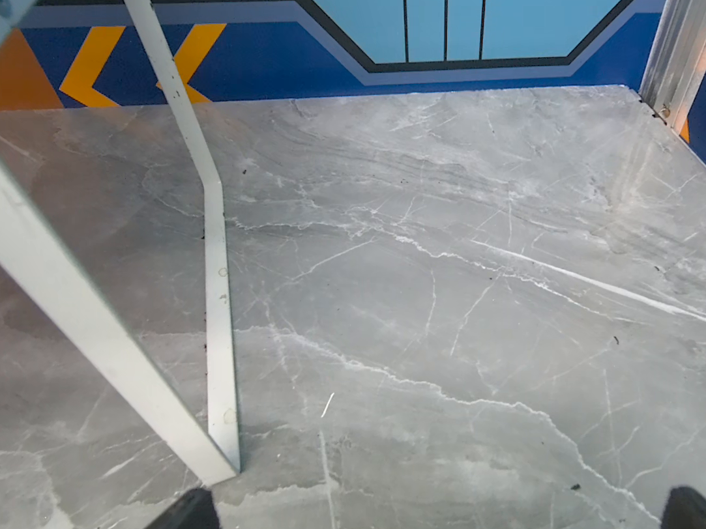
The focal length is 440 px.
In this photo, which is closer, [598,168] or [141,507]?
[141,507]

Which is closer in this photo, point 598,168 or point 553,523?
point 553,523

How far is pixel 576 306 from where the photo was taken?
0.225 metres

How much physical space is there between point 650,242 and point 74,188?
1.308ft

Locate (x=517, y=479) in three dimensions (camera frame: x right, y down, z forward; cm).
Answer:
(6.9, 8.4, 17.3)

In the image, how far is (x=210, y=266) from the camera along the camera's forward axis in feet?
0.934

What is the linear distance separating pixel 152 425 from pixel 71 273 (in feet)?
0.205

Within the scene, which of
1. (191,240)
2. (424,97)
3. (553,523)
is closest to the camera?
(553,523)

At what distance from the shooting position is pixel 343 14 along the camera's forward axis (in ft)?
1.331

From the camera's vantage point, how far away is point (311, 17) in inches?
16.15

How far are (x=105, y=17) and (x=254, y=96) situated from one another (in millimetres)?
124

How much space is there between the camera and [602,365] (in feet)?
0.654

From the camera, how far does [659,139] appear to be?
32.4 centimetres

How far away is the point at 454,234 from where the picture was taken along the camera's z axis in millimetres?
278

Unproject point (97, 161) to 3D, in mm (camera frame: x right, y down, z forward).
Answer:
(-186, -73, 383)

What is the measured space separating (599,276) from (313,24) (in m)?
0.327

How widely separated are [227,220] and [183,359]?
4.03 inches

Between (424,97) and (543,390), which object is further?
(424,97)

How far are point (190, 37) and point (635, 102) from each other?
1.353 ft

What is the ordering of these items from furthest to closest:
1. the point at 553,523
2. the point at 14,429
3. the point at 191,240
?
1. the point at 191,240
2. the point at 14,429
3. the point at 553,523

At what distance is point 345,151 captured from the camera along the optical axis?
0.358 meters

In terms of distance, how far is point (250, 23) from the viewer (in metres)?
0.418

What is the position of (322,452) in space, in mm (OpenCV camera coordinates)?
(-11, 76, 197)
